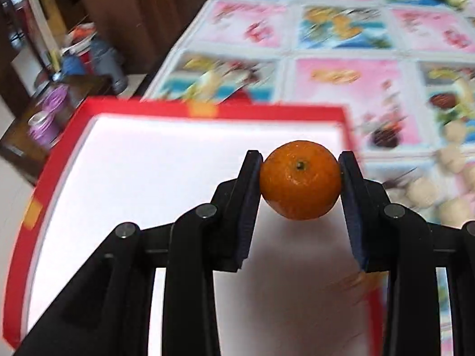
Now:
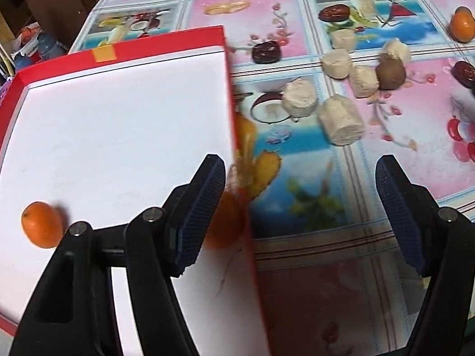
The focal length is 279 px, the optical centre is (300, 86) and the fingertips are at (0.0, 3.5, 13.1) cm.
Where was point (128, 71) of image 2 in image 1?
[230, 131]
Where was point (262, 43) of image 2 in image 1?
[383, 129]
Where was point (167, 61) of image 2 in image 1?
[278, 131]
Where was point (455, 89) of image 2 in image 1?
out of view
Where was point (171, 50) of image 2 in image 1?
[284, 121]
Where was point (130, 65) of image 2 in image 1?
[233, 125]
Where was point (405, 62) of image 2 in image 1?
out of view
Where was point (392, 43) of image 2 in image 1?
out of view
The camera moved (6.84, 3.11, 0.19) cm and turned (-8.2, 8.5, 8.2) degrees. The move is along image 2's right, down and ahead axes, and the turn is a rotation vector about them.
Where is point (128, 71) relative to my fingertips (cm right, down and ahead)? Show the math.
Same point in image 1: (230, 131)
Lens distortion: too large to triangulate
Depth ≈ 21.8 cm
Right of the camera ≈ -15.5 cm
Down from the camera ≈ -1.3 cm
From the fingertips = (right, down, depth) − fingertips = (-15.5, -1.3, 21.8) − (0.0, 3.5, 13.1) = (-15.5, -4.8, 8.7) cm
Is that point where the fingertips would close? no
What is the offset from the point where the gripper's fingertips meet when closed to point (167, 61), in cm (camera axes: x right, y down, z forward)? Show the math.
Same point in image 1: (278, 131)
Lens distortion: too large to triangulate
Depth ≈ 22.5 cm
Right of the camera ≈ -11.7 cm
Down from the camera ≈ -2.2 cm
From the fingertips = (right, down, depth) − fingertips = (-11.7, -2.2, 22.5) − (0.0, 3.5, 13.1) = (-11.7, -5.7, 9.4) cm
Is that point where the fingertips would close? no
